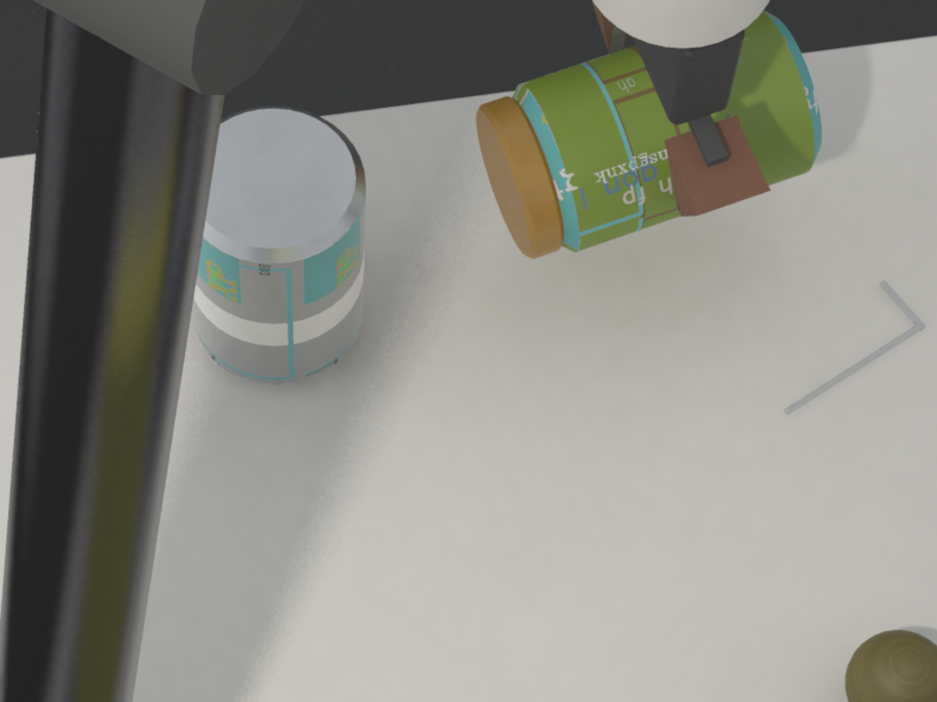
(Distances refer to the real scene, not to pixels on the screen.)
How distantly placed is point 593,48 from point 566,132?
0.925 m

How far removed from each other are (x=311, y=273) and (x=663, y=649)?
211 mm

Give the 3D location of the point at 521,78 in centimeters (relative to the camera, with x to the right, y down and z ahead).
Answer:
(4.0, -21.0, 189.4)

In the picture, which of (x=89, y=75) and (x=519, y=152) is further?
(x=519, y=152)

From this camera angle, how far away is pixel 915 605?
1.022 meters

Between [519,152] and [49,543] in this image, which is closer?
[49,543]

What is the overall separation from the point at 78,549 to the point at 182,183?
13.1 cm

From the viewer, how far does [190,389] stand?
105.3cm

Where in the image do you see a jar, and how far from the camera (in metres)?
[612,132], 1.001 metres

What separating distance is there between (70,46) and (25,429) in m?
0.131

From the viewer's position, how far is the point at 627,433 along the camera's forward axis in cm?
105.4

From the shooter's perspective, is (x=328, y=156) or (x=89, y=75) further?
(x=328, y=156)

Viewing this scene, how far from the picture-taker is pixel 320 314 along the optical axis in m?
1.011

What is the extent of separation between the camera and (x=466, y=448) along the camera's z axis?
1047 millimetres

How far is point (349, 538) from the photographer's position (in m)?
1.024

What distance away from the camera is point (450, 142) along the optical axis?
1121mm

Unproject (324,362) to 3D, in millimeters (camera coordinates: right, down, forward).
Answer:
(-61, 5, 1049)

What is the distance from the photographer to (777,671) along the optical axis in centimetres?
100.5
